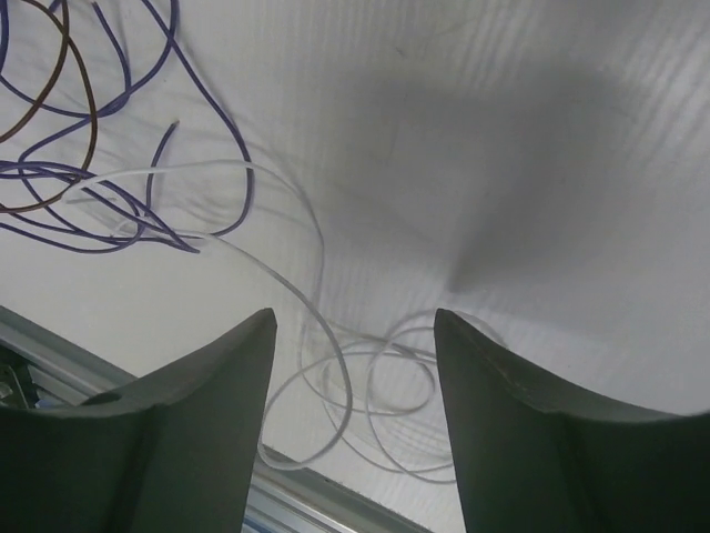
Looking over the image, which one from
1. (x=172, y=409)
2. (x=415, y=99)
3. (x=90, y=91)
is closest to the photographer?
(x=172, y=409)

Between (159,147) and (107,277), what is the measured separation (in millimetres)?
98

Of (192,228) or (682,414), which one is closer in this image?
(682,414)

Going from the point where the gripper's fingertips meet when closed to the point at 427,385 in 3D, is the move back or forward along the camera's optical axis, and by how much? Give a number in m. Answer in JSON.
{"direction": "forward", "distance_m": 0.034}

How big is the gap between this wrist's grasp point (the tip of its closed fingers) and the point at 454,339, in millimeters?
43

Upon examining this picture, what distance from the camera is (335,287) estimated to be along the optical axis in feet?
0.578

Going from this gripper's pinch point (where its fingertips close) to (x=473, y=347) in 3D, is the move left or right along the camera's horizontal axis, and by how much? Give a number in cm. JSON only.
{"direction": "right", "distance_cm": 3.0}

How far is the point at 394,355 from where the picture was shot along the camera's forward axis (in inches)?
7.18

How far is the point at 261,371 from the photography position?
124 mm

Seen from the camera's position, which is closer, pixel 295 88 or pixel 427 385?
pixel 295 88

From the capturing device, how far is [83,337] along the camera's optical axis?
11.02 inches

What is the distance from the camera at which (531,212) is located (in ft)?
0.432

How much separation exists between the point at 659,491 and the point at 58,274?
296 mm

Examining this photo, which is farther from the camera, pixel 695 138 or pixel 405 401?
pixel 405 401

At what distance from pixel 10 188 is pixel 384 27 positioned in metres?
0.222

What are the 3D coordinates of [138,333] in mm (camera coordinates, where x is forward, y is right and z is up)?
(253, -128, -36)

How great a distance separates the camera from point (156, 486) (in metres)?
0.064

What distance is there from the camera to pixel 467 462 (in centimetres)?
10.2

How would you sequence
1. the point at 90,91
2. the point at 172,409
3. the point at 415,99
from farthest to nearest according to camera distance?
the point at 90,91
the point at 415,99
the point at 172,409

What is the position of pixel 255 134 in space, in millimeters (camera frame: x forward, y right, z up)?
(155, -36, 49)

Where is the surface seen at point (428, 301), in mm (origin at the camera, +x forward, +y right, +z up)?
(162, 27, -11)

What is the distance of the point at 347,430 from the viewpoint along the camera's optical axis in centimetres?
22.1

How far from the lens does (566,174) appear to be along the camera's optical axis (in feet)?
0.403

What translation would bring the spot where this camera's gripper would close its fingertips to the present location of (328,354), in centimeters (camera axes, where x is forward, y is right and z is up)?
(4.9, -1.1, -2.0)

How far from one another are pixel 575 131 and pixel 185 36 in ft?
0.422

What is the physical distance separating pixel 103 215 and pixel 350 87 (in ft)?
0.482

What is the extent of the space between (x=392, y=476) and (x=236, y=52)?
0.678 feet
